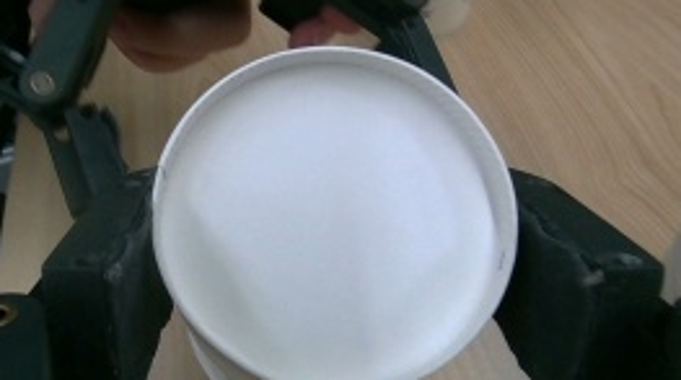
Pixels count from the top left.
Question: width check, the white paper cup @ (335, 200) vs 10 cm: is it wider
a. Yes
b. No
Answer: b

